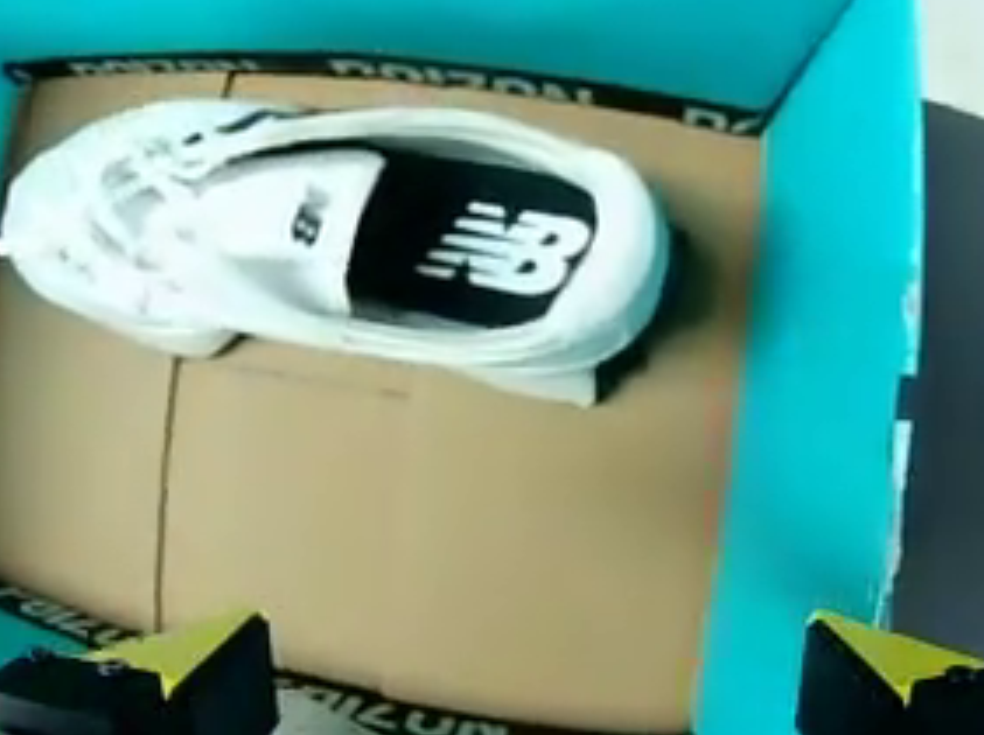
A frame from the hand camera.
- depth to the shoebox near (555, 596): 0.302 meters.
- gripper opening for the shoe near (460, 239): 0.074 meters.
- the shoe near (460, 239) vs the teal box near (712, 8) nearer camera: The teal box.
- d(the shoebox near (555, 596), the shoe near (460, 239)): 0.152 meters.
